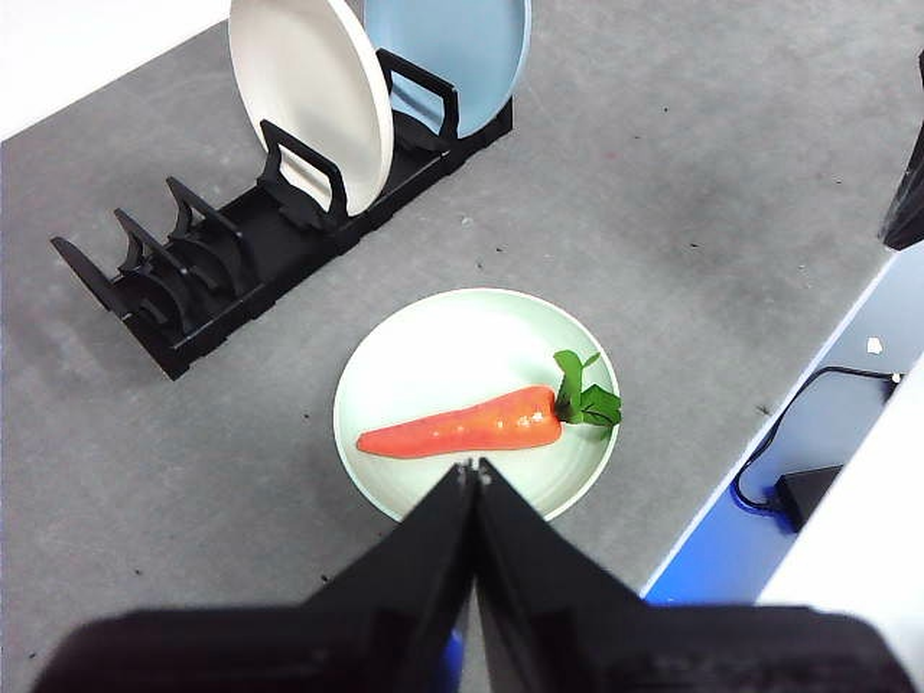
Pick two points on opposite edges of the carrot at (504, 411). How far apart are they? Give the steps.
True size ≈ 16.8 cm
Edges: (362, 450), (598, 386)
Size in the image = √((598 − 362)² + (450 − 386)²) = 245 px
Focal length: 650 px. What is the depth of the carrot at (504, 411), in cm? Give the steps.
Distance = focal length × true size ÷ size in the image = 650 × 16.8 ÷ 245 = 44.6 cm
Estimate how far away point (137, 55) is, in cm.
78.1
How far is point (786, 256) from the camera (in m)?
0.543
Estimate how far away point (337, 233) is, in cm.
56.6
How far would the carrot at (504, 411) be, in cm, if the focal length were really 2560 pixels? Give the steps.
Distance = focal length × true size ÷ size in the image = 2560 × 16.8 ÷ 245 = 175.5 cm
